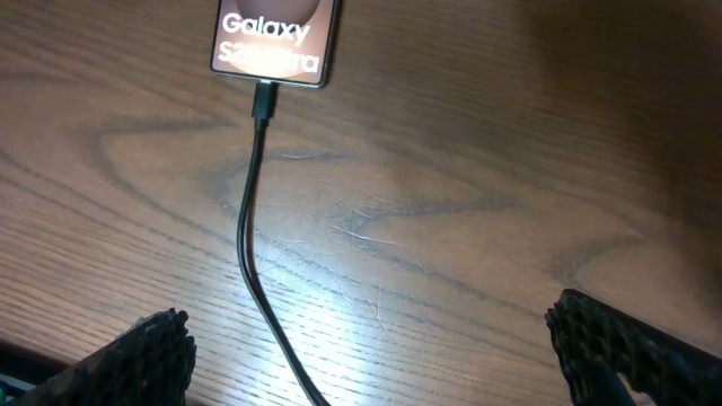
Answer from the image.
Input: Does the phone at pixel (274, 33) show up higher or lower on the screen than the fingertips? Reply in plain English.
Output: The phone at pixel (274, 33) is higher in the picture.
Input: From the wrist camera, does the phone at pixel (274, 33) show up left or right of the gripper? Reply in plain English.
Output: To bring the tool in line with the phone at pixel (274, 33), nudge it left.
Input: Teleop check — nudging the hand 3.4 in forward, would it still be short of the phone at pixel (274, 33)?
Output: Yes.
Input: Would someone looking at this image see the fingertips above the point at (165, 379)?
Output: Yes.
